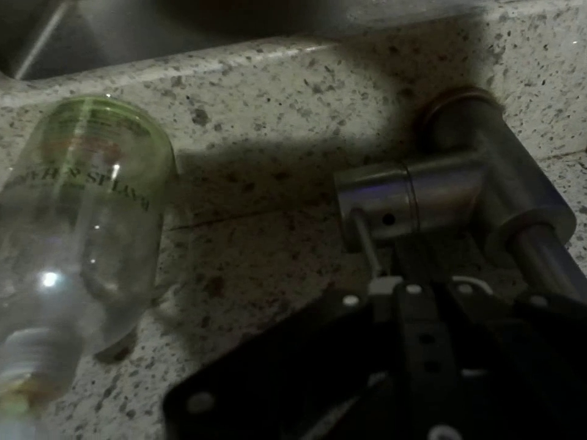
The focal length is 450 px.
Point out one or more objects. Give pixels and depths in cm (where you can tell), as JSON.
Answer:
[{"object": "faucet", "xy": [510, 176], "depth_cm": 22.5}, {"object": "thin lever", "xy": [366, 242], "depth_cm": 21.8}, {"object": "clear pump bottle", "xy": [70, 245]}]

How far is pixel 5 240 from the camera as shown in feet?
0.633

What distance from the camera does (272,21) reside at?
0.907 ft

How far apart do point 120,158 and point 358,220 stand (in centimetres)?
12.3

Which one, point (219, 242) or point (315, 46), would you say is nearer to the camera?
point (315, 46)

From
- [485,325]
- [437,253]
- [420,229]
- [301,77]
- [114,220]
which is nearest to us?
[485,325]

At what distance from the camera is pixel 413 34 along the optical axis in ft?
0.811

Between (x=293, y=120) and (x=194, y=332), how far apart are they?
0.467 ft

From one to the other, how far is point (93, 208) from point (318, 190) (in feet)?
0.516

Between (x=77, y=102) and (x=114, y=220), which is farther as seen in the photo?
(x=77, y=102)

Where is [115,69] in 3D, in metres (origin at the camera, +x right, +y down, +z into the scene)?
(-0.099, -0.084, 0.260)

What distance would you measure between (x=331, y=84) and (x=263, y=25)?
0.183 feet

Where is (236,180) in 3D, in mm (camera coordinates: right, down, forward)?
(-38, -27, 308)

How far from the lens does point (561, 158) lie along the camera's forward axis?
1.054 feet

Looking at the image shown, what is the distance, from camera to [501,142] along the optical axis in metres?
0.243

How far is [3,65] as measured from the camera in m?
0.264

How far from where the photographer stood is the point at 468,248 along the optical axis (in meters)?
0.279

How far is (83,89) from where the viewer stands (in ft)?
0.842
